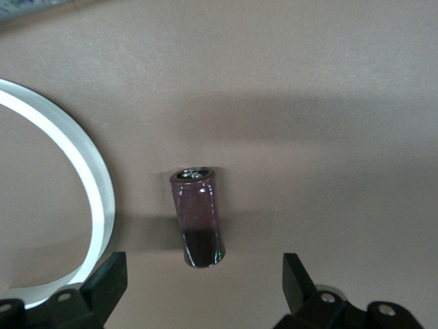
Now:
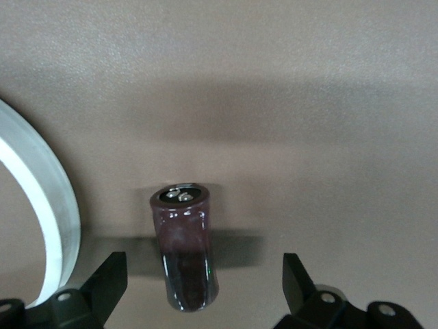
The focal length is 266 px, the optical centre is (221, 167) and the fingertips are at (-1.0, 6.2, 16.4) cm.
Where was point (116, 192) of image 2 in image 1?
[142, 176]
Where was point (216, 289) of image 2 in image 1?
[223, 250]
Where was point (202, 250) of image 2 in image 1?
[211, 216]
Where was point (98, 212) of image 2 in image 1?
[129, 193]
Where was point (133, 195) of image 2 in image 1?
[156, 177]
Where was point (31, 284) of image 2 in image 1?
[76, 254]
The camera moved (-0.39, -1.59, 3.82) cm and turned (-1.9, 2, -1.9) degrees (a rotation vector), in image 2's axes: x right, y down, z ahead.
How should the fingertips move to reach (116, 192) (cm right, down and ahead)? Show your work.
Match in image 1: (142, 176)
Lens distortion: small
Corrected for the turn = (142, 176) rotated by (1.9, -2, 1.9) degrees = (132, 164)
Disparity in y = 164 - 192 = -28 px
Pixels from centre = 164 - 167 = -3 px
Depth = (focal length × move down - pixels from centre × move ahead) / disparity = (266 × (-1.59) - (-3) × 3.82) / (-28) = (-422.94 - (-11.46)) / (-28) = -411.48 / (-28) = 14.7 cm
Right of the camera = (x - centre x) × depth / focal length = (116 - 221) × 14.7 / 266 = -5.8 cm
Down from the camera = (y - centre y) × depth / focal length = (192 - 167) × 14.7 / 266 = 1.4 cm
Offset = (right, down, depth) - fingertips = (-5.8, 1.4, 14.7) - (-1.0, 6.2, 16.4) = (-4.8, -4.8, -1.7) cm
Between the fingers? no
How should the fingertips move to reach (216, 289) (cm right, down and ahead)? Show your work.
Match in image 1: (223, 250)
Lens distortion: small
Corrected for the turn = (223, 250) rotated by (1.9, -2, 1.9) degrees = (211, 240)
Disparity in y = 240 - 289 = -49 px
Pixels from centre = 240 - 167 = 73 px
Depth = (focal length × move down - pixels from centre × move ahead) / disparity = (266 × (-1.59) - 73 × 3.82) / (-49) = (-422.94 - 278.86) / (-49) = -701.8 / (-49) = 14.3 cm
Right of the camera = (x - centre x) × depth / focal length = (216 - 221) × 14.3 / 266 = -0.3 cm
Down from the camera = (y - centre y) × depth / focal length = (289 - 167) × 14.3 / 266 = 6.6 cm
Offset = (right, down, depth) - fingertips = (-0.3, 6.6, 14.3) - (-1.0, 6.2, 16.4) = (0.7, 0.4, -2.1) cm
Between the fingers? yes
